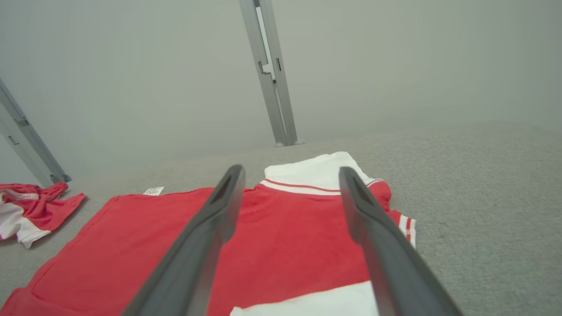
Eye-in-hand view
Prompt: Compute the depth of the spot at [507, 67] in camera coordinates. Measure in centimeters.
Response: 59.4

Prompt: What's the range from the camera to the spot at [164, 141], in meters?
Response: 0.862

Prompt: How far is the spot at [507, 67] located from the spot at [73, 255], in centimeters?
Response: 98.5

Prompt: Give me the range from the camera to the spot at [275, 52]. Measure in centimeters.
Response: 66.0

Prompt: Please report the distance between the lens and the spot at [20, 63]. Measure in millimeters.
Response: 779

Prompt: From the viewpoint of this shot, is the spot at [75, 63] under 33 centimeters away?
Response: no

